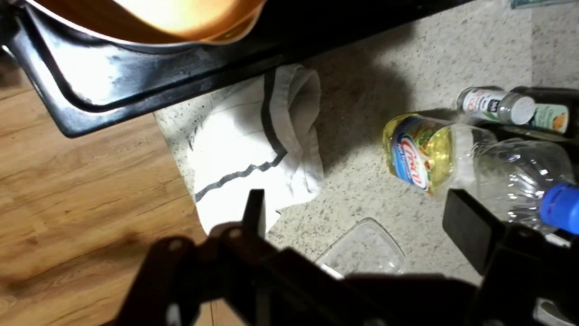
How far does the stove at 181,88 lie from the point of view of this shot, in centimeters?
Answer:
around 38.0cm
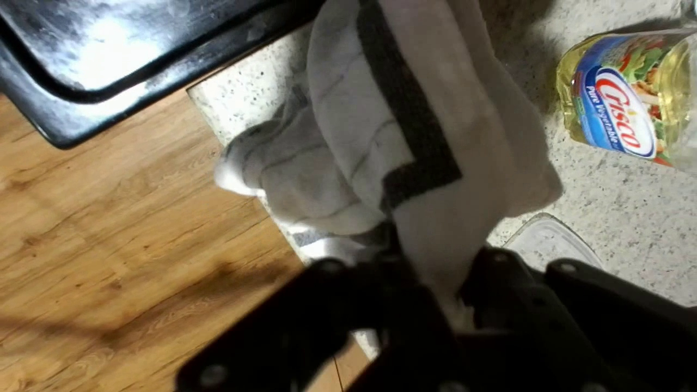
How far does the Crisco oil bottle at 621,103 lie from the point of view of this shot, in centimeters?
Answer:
around 33.8cm
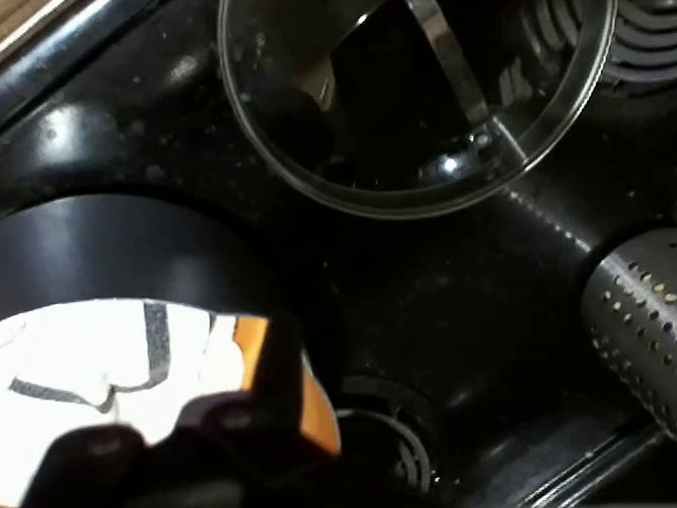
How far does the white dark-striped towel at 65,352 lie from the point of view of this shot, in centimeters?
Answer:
around 39.7cm
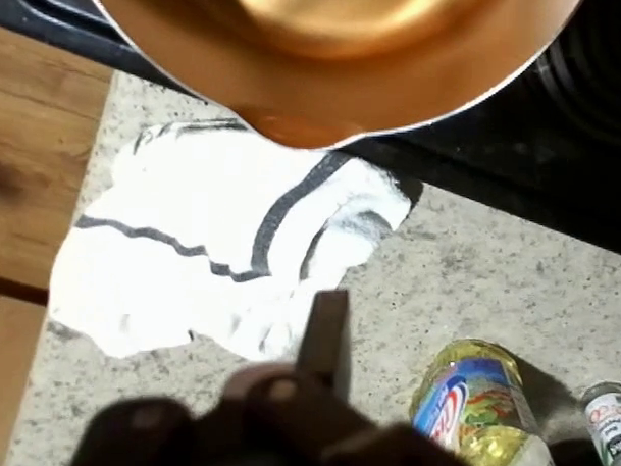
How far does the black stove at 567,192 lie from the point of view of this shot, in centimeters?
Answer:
around 50.5cm
